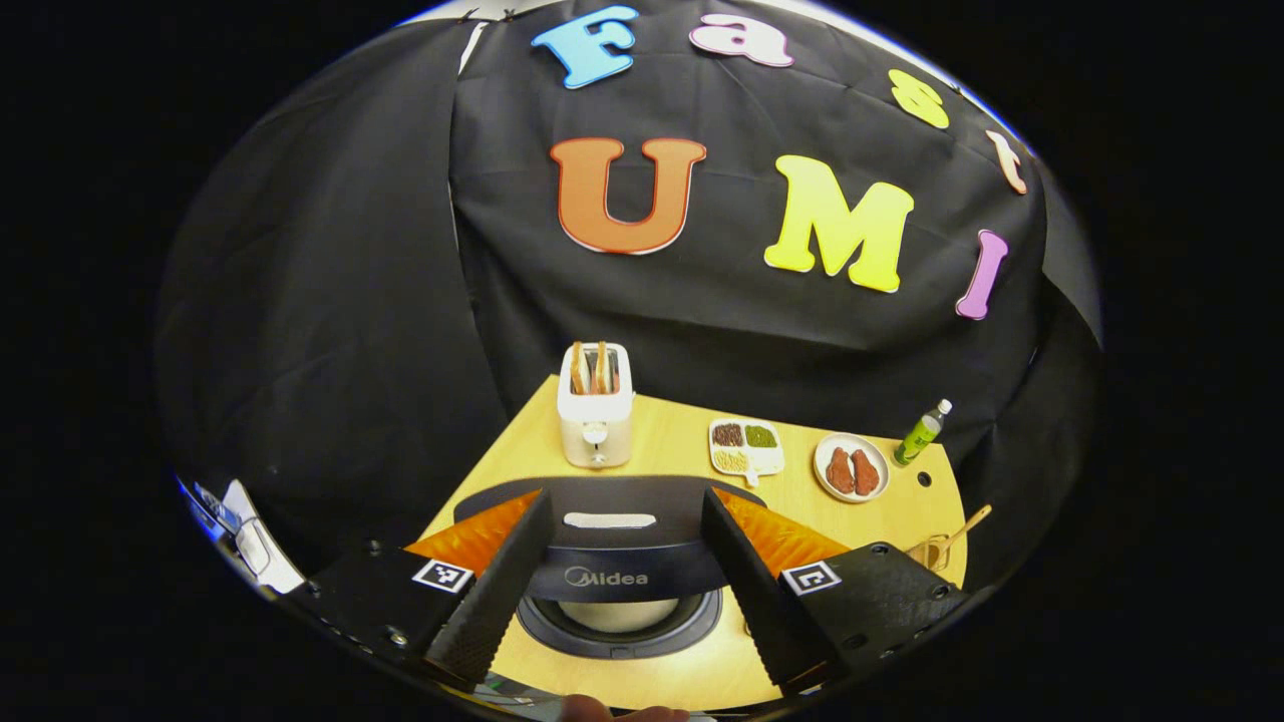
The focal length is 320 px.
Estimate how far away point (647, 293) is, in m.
0.675
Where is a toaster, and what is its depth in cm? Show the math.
Position in the image: (597, 420)
Opposite edges: (557, 405), (632, 405)
Size in the image = 632 - 557 = 75 px
Actual size ≈ 11.1 cm
Depth = focal length · actual size / size in the image = 320 · 11.1 / 75 = 47.4 cm
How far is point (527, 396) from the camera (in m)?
0.922
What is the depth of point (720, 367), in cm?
74.1
